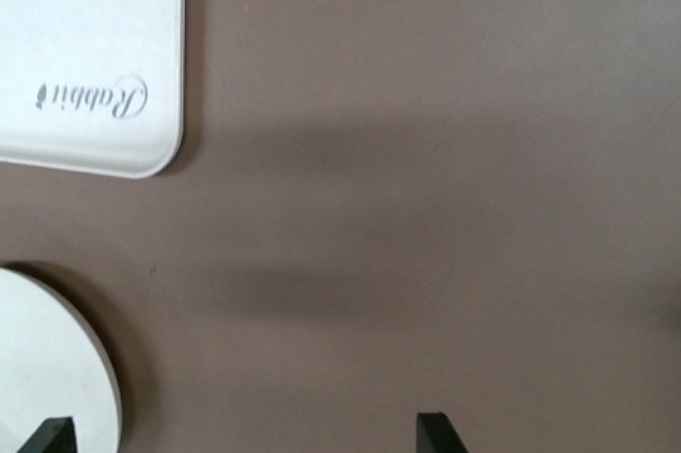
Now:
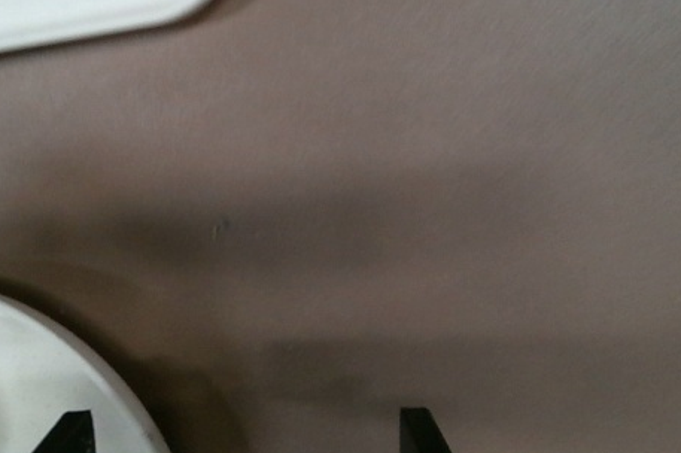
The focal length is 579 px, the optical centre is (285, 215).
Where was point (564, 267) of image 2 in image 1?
[300, 322]
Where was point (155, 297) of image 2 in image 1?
[118, 296]
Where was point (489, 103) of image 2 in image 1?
[276, 244]
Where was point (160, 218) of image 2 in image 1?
[125, 259]
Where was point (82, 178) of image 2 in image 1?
[89, 231]
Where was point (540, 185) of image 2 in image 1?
[293, 285]
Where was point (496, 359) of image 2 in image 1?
[269, 357]
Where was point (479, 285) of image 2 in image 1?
[264, 322]
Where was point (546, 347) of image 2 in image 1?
[289, 356]
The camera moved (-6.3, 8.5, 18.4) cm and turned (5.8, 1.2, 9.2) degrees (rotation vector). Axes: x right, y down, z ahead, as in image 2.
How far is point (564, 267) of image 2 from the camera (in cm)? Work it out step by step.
Same point in image 1: (300, 322)
Lens distortion: small
With the camera's turn undone = (300, 322) rotated by (-5.8, -1.2, -9.2) degrees = (310, 381)
Parallax in x = 310 - 564 = -254 px
Pixels from centre = 310 - 285 = 25 px
Depth = (focal length * move right - pixels from centre * move ahead) / parallax = (579 * (-6.3) - 25 * 18.4) / (-254) = (-3647.7 - 460) / (-254) = -4107.7 / (-254) = 16.2 cm
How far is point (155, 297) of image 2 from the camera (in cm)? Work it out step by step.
Same point in image 1: (118, 296)
Lens distortion: small
With the camera's turn undone = (118, 296) rotated by (-5.8, -1.2, -9.2) degrees = (121, 385)
Parallax in y = 385 - 297 = 88 px
Pixels from centre = 385 - 215 = 170 px
Depth = (focal length * move down - pixels from centre * move ahead) / parallax = (579 * 8.5 - 170 * 18.4) / 88 = (4921.5 - 3128) / 88 = 1793.5 / 88 = 20.4 cm
